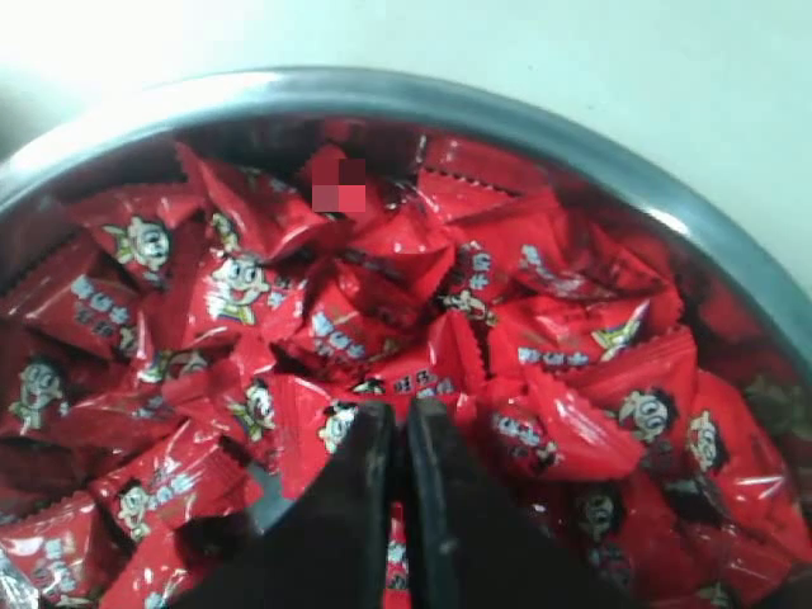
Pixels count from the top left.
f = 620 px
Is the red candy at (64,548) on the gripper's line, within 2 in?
no
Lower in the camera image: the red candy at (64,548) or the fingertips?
In the camera image, the red candy at (64,548) appears lower than the fingertips.
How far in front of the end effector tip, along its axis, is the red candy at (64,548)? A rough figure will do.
2 cm in the pointing direction.
